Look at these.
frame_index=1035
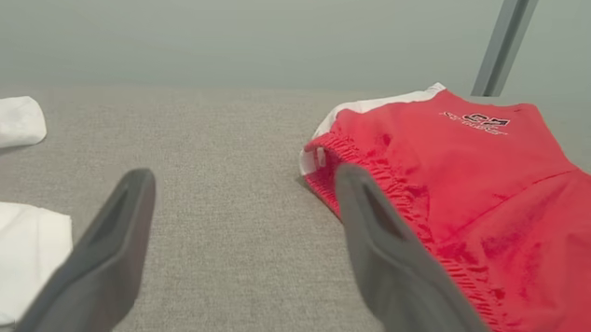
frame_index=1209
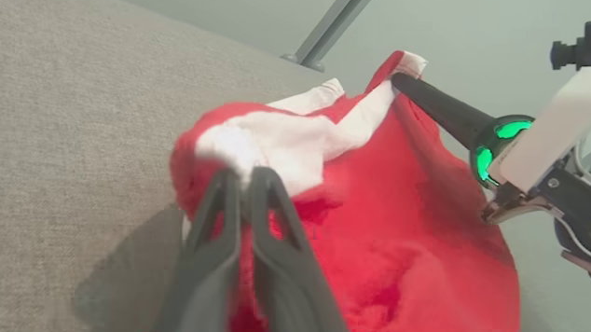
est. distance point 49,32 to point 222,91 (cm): 10.4
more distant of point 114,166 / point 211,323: point 114,166
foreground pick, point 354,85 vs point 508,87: point 354,85
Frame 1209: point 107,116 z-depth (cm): 19.7
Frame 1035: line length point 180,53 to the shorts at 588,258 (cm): 62.6
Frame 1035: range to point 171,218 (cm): 27.4
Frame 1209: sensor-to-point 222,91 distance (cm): 28.3
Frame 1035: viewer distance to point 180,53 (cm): 73.6
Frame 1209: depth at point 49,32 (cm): 21.9
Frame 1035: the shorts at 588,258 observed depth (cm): 28.7
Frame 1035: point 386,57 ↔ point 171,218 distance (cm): 63.1
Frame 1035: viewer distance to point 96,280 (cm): 7.2
